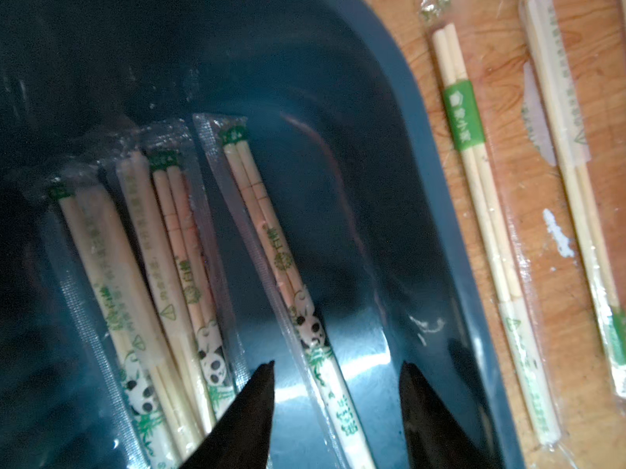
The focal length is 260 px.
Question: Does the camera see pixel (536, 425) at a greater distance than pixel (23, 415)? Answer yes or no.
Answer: yes

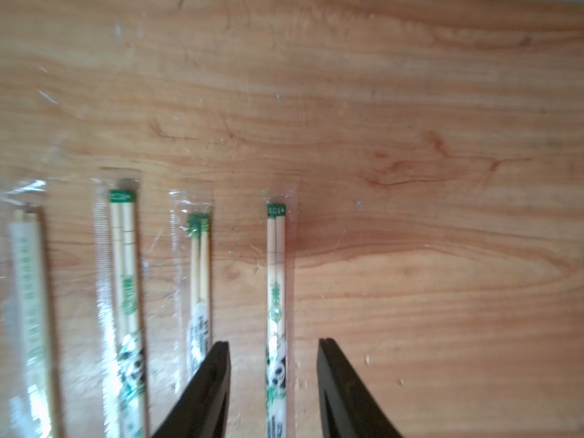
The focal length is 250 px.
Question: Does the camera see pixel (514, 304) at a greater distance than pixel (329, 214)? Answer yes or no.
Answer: yes

